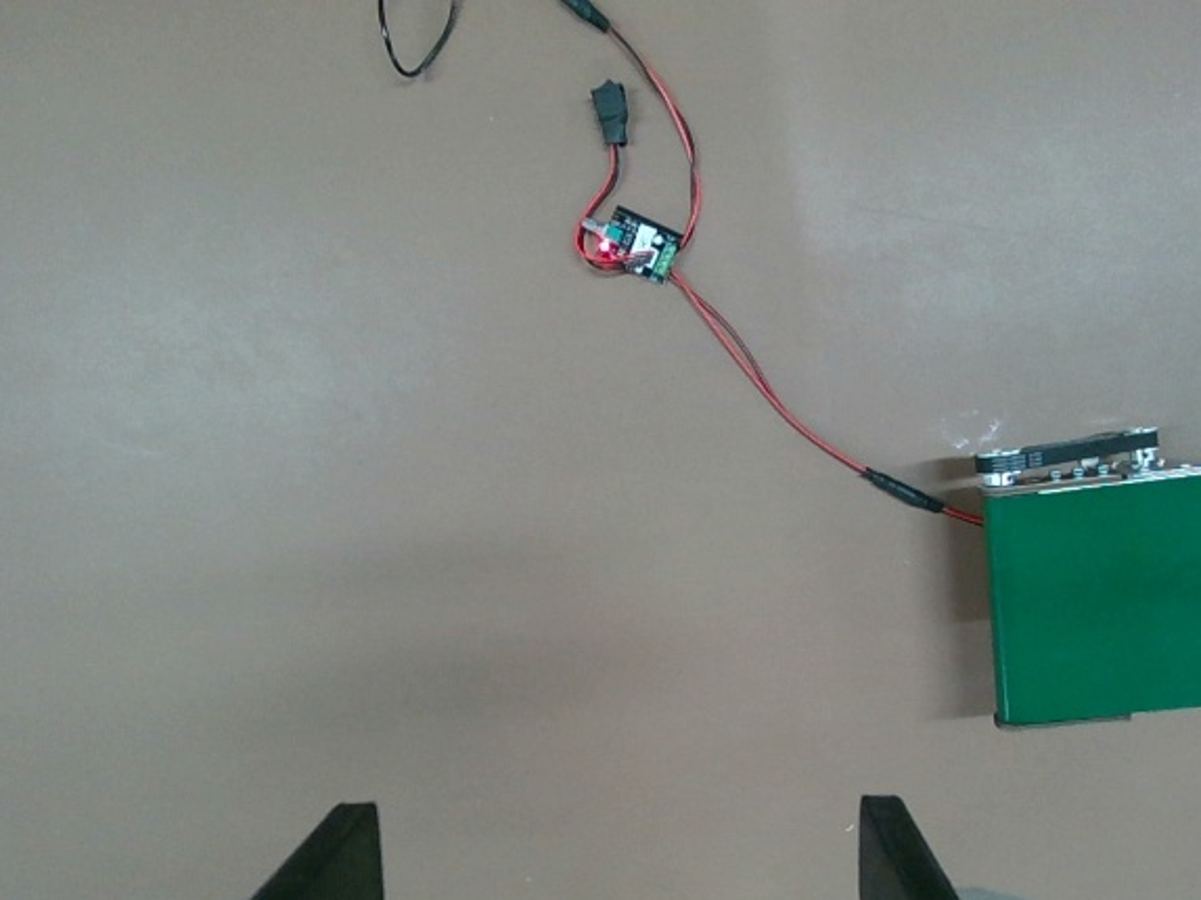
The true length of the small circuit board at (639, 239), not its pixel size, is 5 centimetres.
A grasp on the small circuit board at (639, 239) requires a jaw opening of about 3 centimetres.
